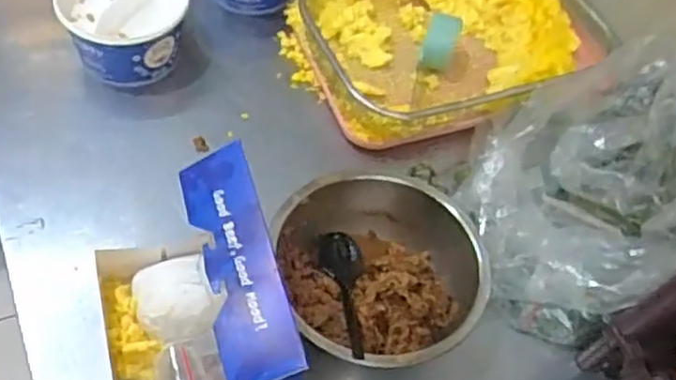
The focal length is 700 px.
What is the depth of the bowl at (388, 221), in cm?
55.3
